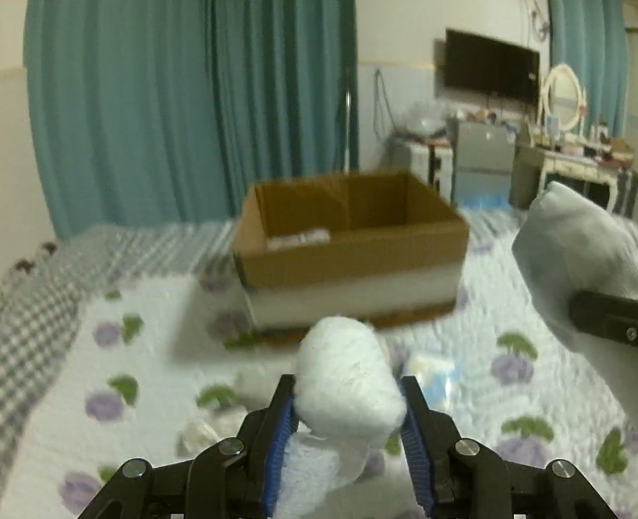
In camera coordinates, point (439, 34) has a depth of 169 cm.
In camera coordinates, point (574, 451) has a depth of 17 cm.
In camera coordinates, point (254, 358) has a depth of 32 cm.
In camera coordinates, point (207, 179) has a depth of 187 cm.
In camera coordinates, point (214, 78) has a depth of 182 cm.
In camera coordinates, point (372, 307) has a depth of 31 cm.
